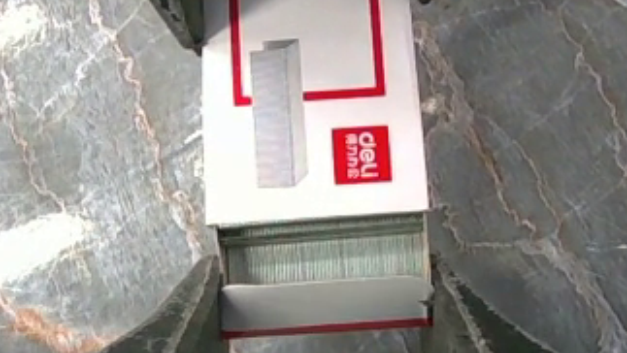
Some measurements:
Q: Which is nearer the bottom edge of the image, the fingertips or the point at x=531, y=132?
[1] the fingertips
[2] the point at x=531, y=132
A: [1]
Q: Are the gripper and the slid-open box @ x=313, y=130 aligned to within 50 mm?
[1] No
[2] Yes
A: [2]
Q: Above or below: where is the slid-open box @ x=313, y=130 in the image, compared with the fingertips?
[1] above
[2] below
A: [1]
